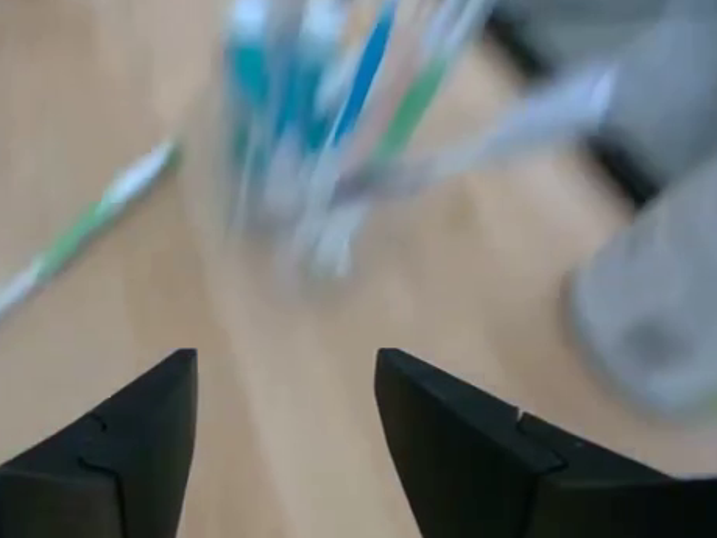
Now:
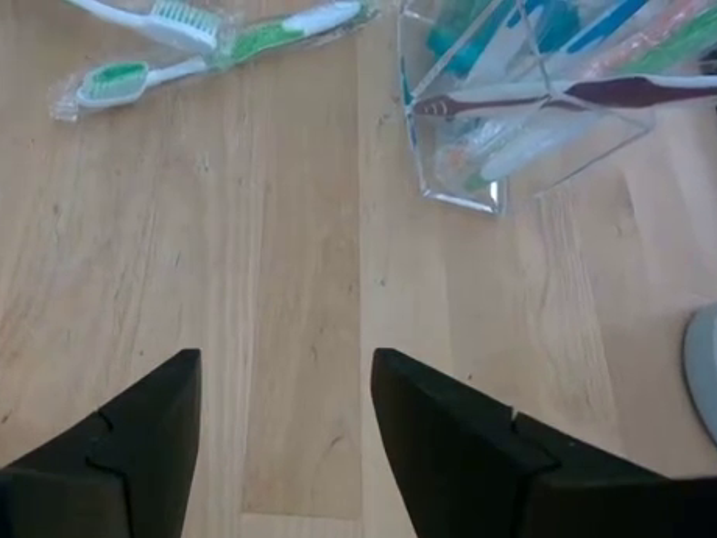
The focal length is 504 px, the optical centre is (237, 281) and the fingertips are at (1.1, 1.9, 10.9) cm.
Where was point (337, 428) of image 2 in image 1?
[276, 534]
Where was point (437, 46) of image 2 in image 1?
[242, 147]
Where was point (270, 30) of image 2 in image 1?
[84, 219]
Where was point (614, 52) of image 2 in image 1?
[362, 139]
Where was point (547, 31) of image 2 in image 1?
[309, 134]
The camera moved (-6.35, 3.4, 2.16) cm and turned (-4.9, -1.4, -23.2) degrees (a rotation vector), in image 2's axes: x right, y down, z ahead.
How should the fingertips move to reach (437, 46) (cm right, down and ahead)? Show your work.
Same point in image 1: (242, 147)
Lens distortion: small
Corrected for the turn = (242, 147) rotated by (4.9, 1.4, 23.2) degrees = (317, 116)
Shift in x = 317 - 437 = -120 px
Pixels from centre = 317 - 237 = 80 px
Depth = (focal length * move right - pixels from centre * move ahead) / shift = (504 * (-6.35) - 80 * 2.16) / (-120) = (-3200.4 - 172.8) / (-120) = -3373.2 / (-120) = 28.1 cm
Right of the camera: about 11.2 cm
Down from the camera: about -13.3 cm
From the fingertips = (right, down, depth) - fingertips = (11.2, -13.3, 28.1) - (1.1, 1.9, 10.9) = (10.1, -15.2, 17.2) cm
Between the fingers? no
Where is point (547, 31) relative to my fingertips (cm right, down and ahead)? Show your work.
Same point in image 1: (309, 134)
Lens distortion: small
Corrected for the turn = (309, 134) rotated by (4.9, 1.4, 23.2) degrees = (386, 131)
Shift in x = 386 - 547 = -161 px
Pixels from centre = 386 - 237 = 149 px
Depth = (focal length * move right - pixels from centre * move ahead) / shift = (504 * (-6.35) - 149 * 2.16) / (-161) = (-3200.4 - 321.84) / (-161) = -3522.24 / (-161) = 21.9 cm
Right of the camera: about 13.7 cm
Down from the camera: about -11.0 cm
From the fingertips = (right, down, depth) - fingertips = (13.7, -11.0, 21.9) - (1.1, 1.9, 10.9) = (12.6, -12.9, 11.0) cm
Between the fingers? no
